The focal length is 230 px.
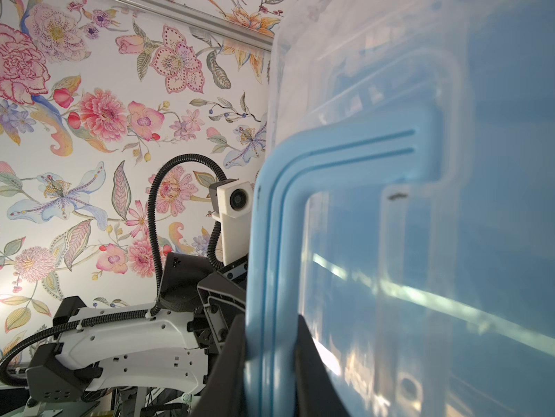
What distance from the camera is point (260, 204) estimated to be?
0.078 metres

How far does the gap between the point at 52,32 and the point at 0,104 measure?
8.60 inches

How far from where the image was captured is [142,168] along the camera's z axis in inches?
26.94

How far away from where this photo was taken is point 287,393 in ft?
0.234

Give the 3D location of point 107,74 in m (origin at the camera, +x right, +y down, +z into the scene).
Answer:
(-0.474, -0.347, 0.608)

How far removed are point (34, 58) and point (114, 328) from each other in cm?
70.6

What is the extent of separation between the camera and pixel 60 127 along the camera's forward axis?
1.970ft

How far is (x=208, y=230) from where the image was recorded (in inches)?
31.06

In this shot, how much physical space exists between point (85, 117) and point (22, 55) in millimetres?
187

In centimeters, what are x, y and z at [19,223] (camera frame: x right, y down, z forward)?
(-72.0, 4.1, 61.7)

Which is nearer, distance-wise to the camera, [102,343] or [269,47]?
[102,343]

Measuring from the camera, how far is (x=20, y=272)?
2.106ft

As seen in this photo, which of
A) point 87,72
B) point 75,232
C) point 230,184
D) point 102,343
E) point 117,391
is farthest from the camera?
point 75,232

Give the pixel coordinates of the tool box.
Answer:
(483, 253)

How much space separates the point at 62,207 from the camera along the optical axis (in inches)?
25.23

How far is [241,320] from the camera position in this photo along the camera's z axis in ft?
0.293

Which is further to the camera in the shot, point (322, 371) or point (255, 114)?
point (255, 114)

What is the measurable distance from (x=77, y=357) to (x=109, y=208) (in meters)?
0.504
